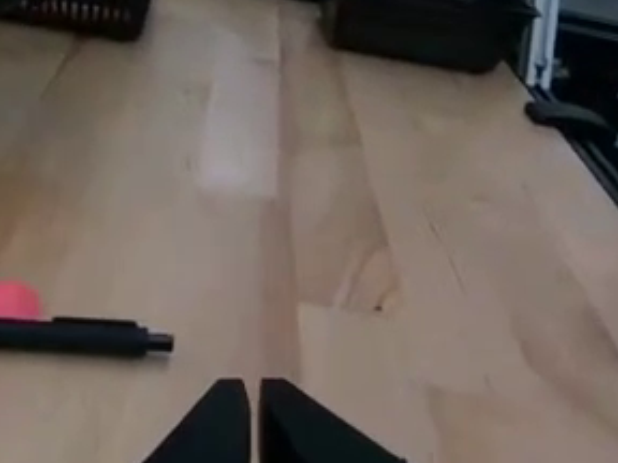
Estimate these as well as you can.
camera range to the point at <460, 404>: 259 millimeters.
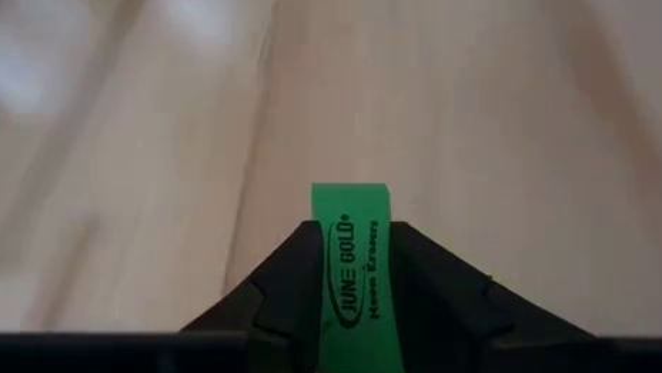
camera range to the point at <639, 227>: 126 millimeters.
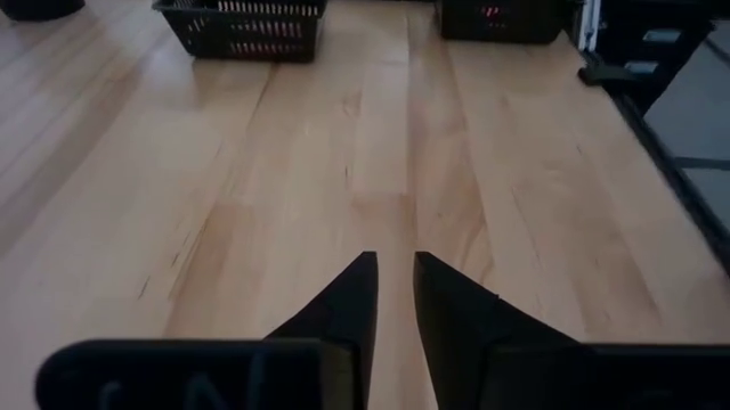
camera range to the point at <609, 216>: 258 millimeters.
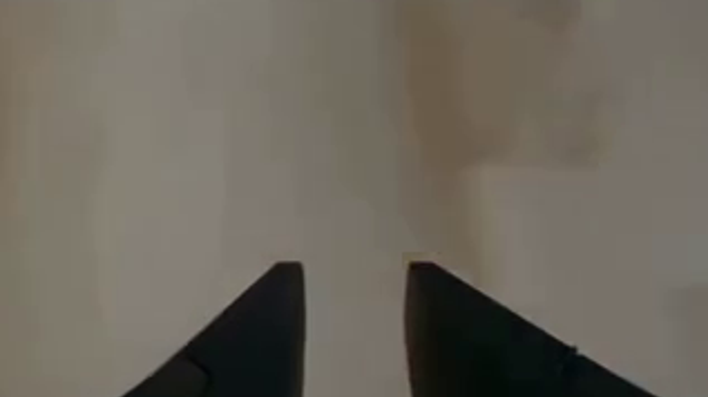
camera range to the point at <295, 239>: 181 millimeters.
